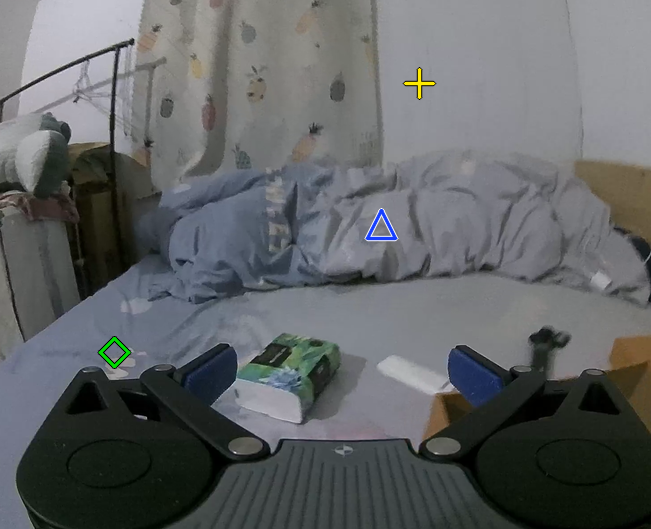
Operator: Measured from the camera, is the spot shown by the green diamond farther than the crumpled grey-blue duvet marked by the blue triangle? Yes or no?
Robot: No.
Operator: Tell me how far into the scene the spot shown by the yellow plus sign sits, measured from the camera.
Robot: The spot shown by the yellow plus sign sits about 1141 mm away.
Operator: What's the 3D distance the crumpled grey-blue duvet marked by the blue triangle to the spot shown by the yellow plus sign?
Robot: It comes to 745 mm.
